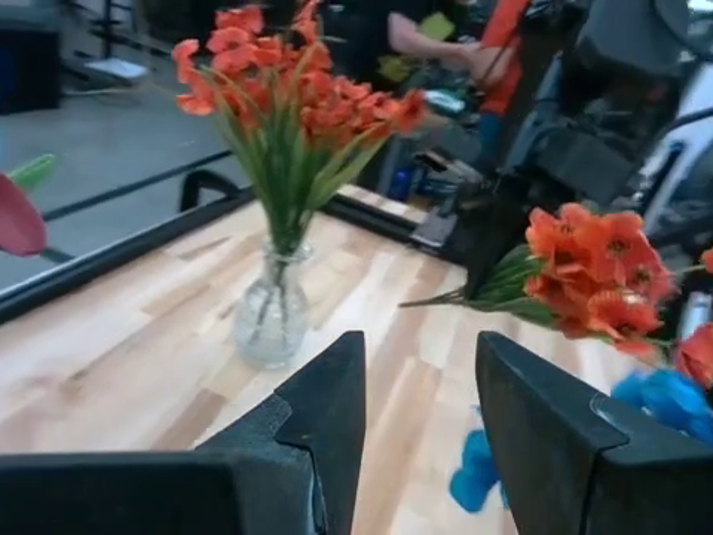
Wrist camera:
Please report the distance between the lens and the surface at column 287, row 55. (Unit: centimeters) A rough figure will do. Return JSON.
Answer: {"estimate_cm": 38}
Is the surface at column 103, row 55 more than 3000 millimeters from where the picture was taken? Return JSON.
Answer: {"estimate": true}
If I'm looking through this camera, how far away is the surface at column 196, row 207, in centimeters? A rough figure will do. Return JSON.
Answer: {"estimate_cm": 77}
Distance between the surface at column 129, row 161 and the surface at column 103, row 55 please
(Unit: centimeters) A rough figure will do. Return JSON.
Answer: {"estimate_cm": 193}
